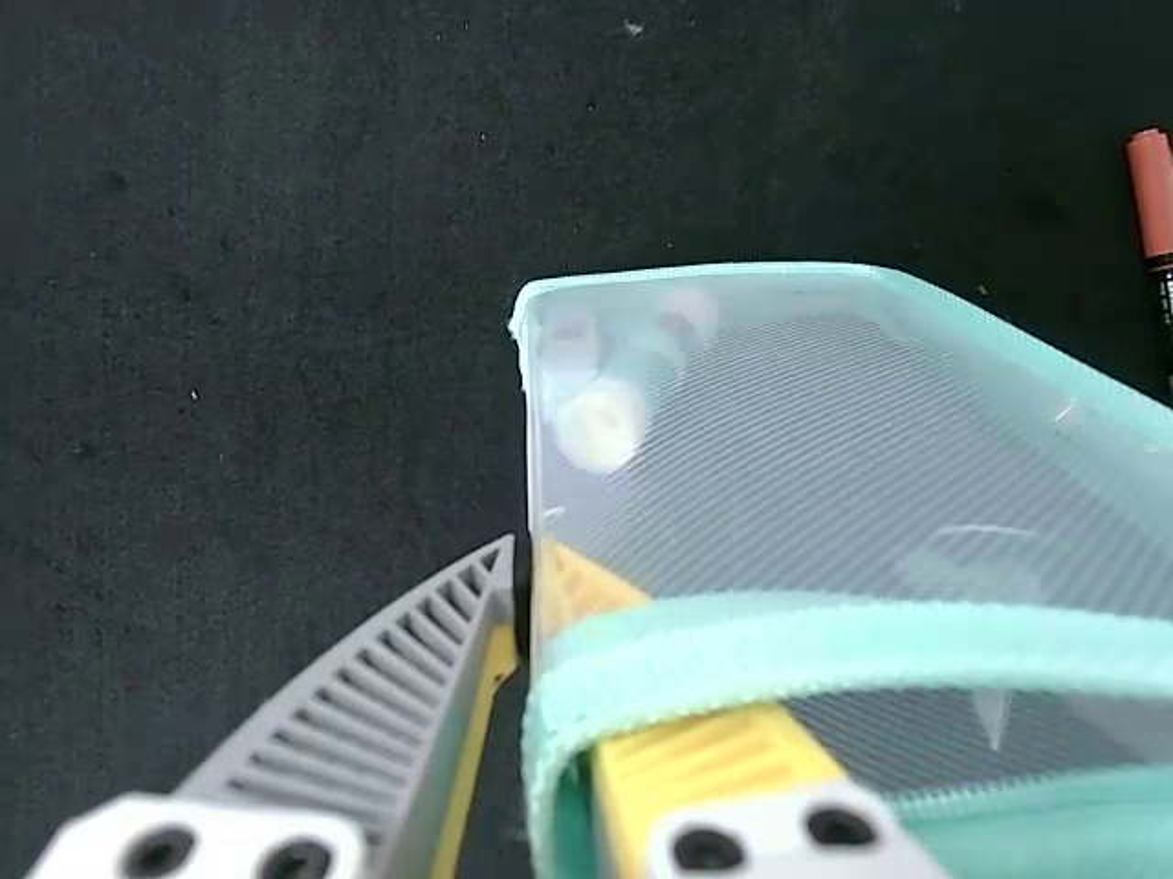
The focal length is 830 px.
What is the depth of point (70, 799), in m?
0.276
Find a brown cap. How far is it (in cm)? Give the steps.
Position in the image: (1150, 160)
Endpoints: (1145, 130), (1167, 252)
Apparent span = sqrt((1167 - 1145)**2 + (252 - 130)**2) = 124 px
Real span ~ 4.1 cm
Depth = focal length * real span / apparent span = 830 * 4.1 / 124 = 27.4 cm
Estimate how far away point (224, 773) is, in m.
0.083
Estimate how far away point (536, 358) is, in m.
0.264
